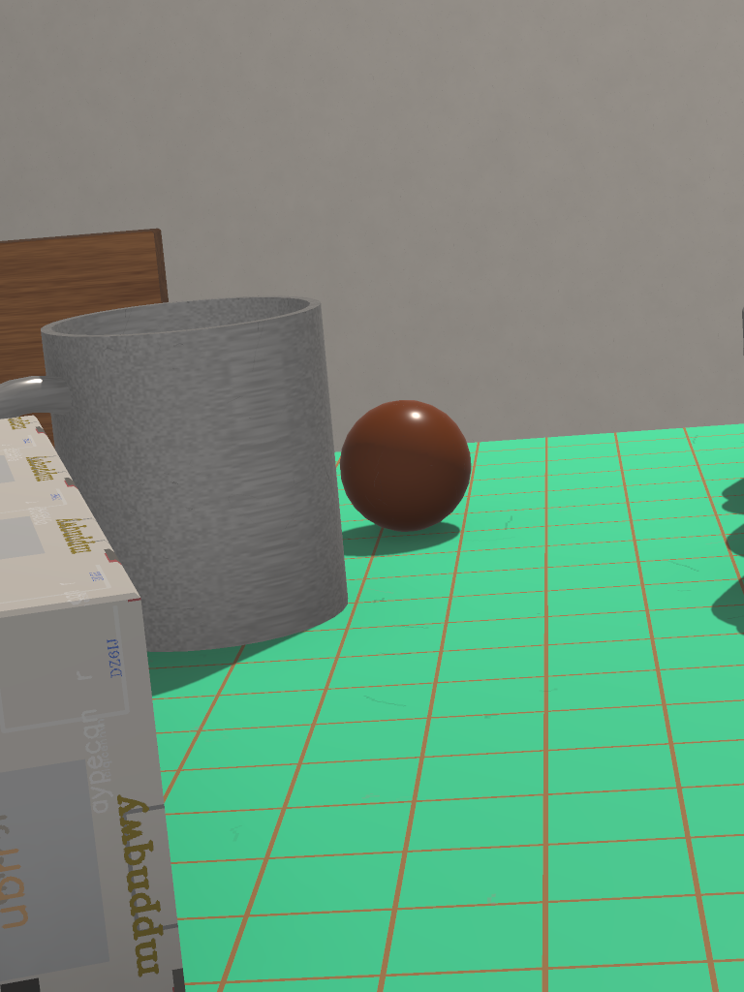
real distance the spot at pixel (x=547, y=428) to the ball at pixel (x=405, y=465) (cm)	328.0
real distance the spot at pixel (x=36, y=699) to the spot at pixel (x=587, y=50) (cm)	353.8
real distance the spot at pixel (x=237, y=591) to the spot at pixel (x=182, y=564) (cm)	1.7
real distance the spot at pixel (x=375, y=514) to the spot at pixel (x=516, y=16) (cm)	323.1
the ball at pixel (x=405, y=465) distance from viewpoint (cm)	63.8
